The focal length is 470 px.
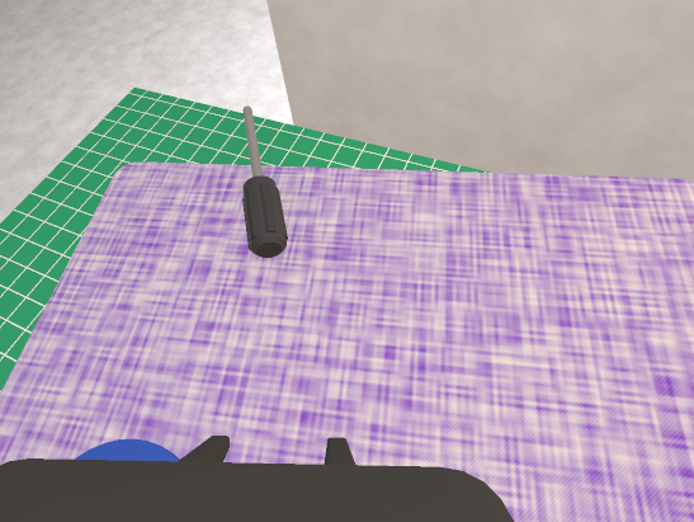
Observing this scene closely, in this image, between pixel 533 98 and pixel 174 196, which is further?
pixel 533 98

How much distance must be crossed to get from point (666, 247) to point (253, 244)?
0.769 feet

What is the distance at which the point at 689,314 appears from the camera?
25.1cm

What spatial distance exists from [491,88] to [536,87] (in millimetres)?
47

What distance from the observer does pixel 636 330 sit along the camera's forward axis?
0.248m

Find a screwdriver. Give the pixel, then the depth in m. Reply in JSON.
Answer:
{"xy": [261, 203], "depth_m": 0.282}

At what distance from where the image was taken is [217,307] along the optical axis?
0.272 meters

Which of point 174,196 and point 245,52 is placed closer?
point 174,196

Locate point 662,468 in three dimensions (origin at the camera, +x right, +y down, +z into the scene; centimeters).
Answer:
(13.7, 9.0, 21.5)

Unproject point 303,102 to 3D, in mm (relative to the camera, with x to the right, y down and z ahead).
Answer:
(-63, -230, 667)

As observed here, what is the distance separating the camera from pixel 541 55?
479 mm

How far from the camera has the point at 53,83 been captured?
170.9cm

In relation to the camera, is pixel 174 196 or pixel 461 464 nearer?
pixel 461 464

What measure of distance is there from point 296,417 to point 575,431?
0.430ft

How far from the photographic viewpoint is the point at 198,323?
10.53 inches

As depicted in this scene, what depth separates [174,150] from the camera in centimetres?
34.6

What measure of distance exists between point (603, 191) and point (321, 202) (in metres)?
0.175

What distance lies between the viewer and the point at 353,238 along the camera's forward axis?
0.291 meters
